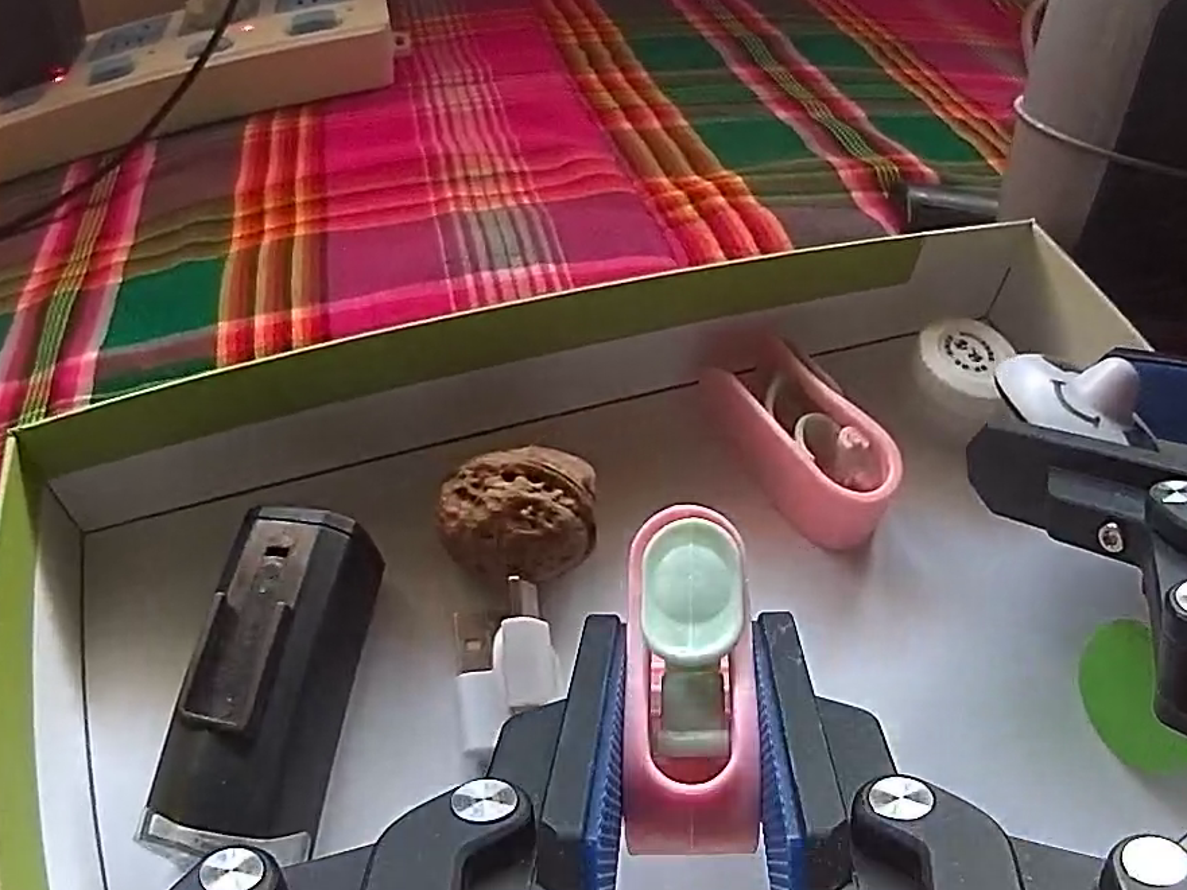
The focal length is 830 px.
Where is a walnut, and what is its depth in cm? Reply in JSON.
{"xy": [518, 512], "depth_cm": 13.9}
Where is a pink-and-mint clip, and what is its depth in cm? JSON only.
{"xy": [689, 628], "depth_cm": 10.9}
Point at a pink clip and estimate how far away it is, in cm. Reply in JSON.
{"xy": [689, 804], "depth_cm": 9.6}
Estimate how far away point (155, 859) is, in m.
0.107
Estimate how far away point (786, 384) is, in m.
0.177
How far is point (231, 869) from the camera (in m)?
0.062
